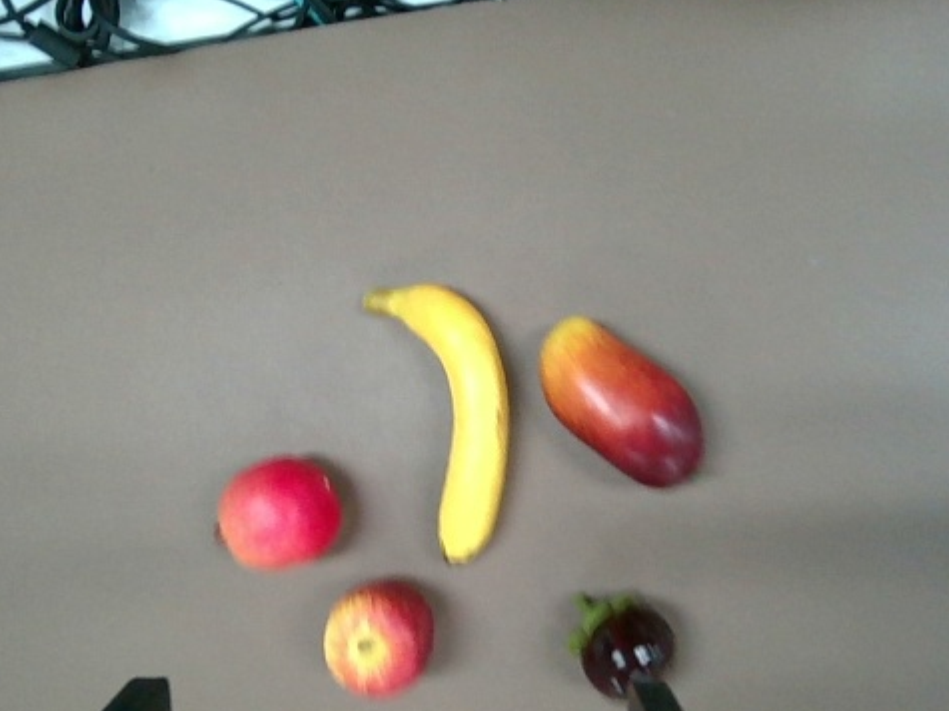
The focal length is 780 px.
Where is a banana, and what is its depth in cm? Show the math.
Position in the image: (434, 310)
Edge pixels: (418, 287), (494, 526)
Size in pixels = sqrt((494 - 418)^2 + (526 - 287)^2) = 251 px
True size ≈ 16.2 cm
Distance from the camera = focal length * true size / size in pixels = 780 * 16.2 / 251 = 50.3 cm
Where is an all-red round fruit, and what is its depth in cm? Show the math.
Position in the image: (278, 508)
Edge pixels: (221, 532), (336, 494)
Size in pixels = sqrt((336 - 221)^2 + (532 - 494)^2) = 121 px
True size ≈ 7.8 cm
Distance from the camera = focal length * true size / size in pixels = 780 * 7.8 / 121 = 50.3 cm
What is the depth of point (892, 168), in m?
0.465
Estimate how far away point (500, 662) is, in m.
0.532
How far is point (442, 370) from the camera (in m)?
0.531
